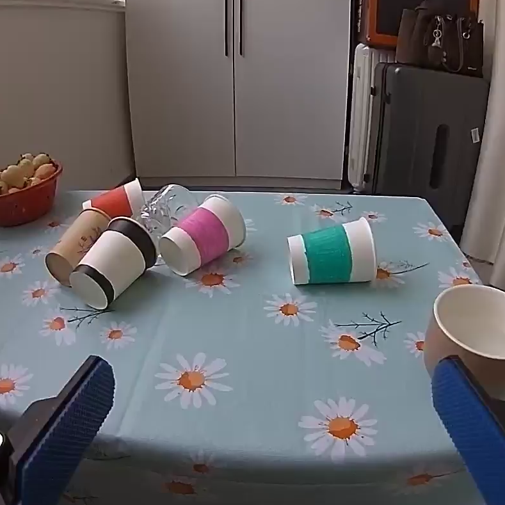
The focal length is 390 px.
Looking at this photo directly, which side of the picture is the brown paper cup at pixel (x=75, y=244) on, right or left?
Left
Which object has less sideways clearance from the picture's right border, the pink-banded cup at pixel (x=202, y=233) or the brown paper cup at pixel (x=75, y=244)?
The pink-banded cup
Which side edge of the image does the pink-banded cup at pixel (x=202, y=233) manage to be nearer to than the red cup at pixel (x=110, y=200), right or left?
Right
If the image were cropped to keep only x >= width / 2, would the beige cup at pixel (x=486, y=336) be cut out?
No
